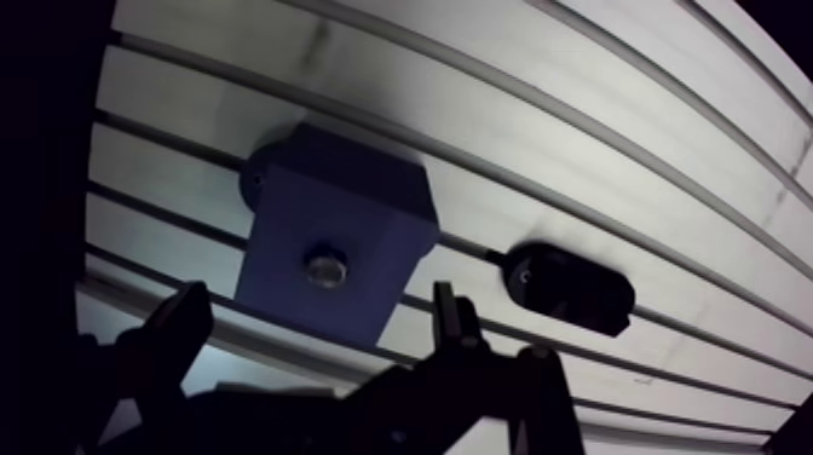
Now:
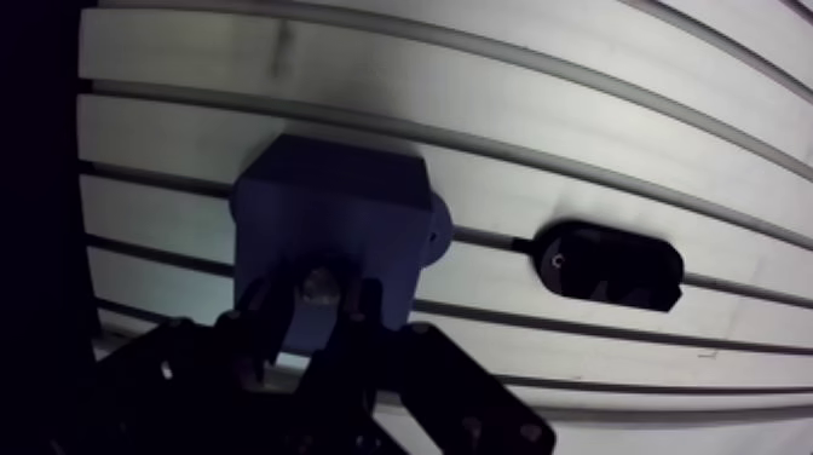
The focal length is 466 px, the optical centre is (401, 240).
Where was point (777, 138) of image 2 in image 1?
[740, 202]
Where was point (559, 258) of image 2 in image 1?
[527, 274]
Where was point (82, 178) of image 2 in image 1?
[95, 126]
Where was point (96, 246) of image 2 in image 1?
[95, 193]
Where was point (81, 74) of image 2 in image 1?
[113, 26]
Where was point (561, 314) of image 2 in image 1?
[519, 323]
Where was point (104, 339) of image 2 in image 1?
[86, 283]
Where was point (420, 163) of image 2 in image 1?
[422, 172]
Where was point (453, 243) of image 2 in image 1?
[435, 246]
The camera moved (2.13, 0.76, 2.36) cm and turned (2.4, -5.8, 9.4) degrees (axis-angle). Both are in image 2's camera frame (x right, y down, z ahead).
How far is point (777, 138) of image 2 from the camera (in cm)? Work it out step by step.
Match in image 1: (740, 202)
Lens distortion: too large to triangulate
Depth by eye ≈ 22.3 cm
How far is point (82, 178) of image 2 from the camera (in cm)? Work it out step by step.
Match in image 1: (95, 126)
Lens distortion: too large to triangulate
Depth by eye ≈ 23.2 cm
